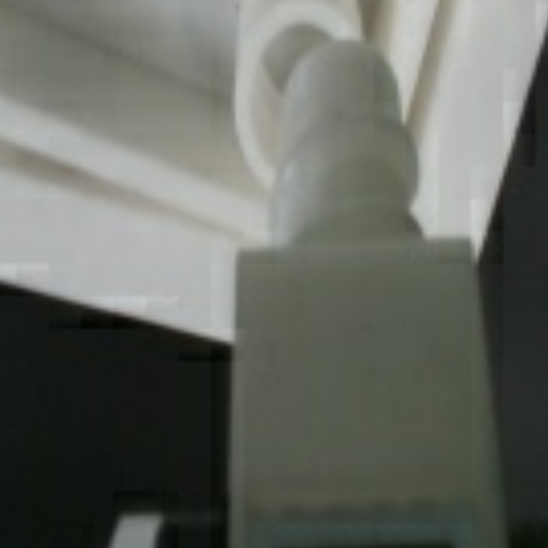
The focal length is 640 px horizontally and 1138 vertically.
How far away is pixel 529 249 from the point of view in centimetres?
20.0

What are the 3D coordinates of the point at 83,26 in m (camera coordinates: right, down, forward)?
(-0.050, -0.037, 0.170)

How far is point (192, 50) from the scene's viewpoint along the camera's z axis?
0.567ft

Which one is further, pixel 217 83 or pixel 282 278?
pixel 217 83

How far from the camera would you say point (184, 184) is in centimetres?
16.2

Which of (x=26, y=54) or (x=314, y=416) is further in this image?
(x=26, y=54)

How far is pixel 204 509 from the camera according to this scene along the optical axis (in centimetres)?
23.6

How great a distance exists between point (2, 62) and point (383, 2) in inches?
3.73

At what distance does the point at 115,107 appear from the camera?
0.539 ft

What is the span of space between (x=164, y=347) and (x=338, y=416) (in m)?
0.150

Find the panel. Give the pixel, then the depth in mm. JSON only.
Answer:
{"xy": [38, 62], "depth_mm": 162}

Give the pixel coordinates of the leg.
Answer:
(359, 347)

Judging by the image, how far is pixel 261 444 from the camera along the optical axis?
0.067 metres

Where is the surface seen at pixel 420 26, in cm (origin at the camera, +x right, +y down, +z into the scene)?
(3.4, -3.2, 14.5)

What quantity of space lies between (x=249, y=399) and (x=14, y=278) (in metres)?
0.117

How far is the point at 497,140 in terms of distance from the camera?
0.154m

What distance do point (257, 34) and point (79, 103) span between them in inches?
1.86

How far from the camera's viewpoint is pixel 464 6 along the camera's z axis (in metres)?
0.142
